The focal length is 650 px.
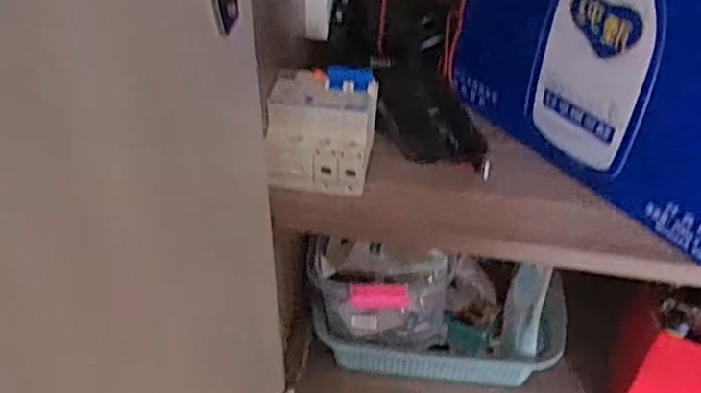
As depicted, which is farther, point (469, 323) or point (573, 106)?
point (469, 323)

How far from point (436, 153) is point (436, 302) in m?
0.22

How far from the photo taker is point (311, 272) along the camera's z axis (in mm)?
635

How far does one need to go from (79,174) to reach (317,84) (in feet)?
0.81

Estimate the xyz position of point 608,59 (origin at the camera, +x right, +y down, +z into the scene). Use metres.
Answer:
(0.167, -0.088, 0.420)

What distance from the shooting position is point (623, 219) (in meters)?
0.45

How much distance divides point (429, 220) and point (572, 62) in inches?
5.79

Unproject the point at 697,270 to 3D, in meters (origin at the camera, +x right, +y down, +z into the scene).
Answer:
(0.231, 0.049, 0.431)

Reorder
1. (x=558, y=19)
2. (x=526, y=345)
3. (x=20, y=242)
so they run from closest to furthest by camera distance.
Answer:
1. (x=20, y=242)
2. (x=558, y=19)
3. (x=526, y=345)

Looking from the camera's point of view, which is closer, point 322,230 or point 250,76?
point 250,76

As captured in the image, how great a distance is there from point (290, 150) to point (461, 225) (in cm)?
13.4

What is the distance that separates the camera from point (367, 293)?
1.943ft

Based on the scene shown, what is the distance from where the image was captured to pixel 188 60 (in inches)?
11.72

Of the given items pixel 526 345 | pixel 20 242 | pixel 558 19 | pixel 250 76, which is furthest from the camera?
pixel 526 345

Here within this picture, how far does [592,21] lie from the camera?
416mm

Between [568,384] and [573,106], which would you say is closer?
[573,106]

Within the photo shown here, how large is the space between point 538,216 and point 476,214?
4.2cm

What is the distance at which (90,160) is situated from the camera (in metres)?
0.25

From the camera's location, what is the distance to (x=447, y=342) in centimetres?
69.6

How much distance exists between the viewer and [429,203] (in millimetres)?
474

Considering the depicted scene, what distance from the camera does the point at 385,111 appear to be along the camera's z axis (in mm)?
516

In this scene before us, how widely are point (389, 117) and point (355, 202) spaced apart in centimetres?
8.0

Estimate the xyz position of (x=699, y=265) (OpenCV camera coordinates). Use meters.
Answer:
(0.232, 0.046, 0.432)
